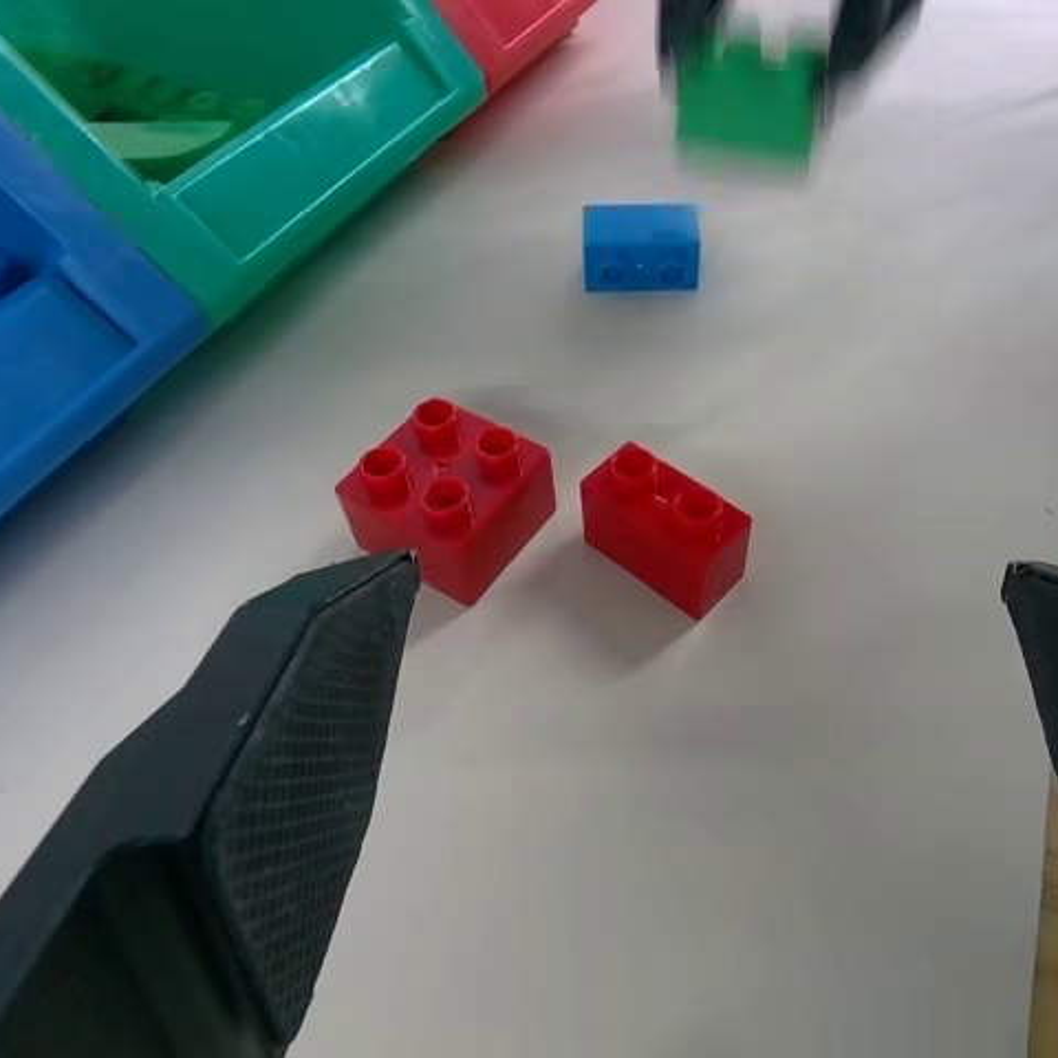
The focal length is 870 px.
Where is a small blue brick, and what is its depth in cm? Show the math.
Location: (640, 245)
Opposite edges: (583, 247), (702, 247)
Size in the image = 702 − 583 = 119 px
Real size ≈ 3.3 cm
Depth = focal length × real size / size in the image = 870 × 3.3 / 119 = 24.1 cm
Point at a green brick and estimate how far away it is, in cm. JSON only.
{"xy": [748, 91], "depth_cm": 21.3}
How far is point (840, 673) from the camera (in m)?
0.175
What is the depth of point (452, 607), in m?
0.189
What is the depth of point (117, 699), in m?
0.174
